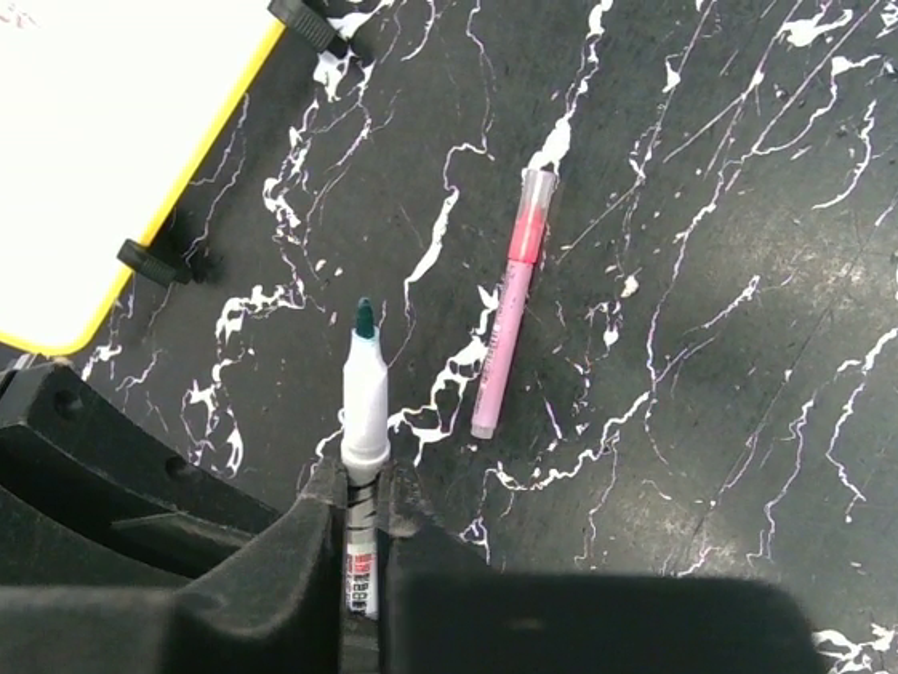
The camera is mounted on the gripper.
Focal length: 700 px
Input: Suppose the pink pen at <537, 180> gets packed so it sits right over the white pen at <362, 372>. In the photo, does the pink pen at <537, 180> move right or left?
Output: Left
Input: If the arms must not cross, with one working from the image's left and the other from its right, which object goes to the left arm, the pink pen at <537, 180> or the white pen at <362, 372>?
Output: The white pen
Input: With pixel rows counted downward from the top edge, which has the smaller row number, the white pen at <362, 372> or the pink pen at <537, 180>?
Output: The pink pen
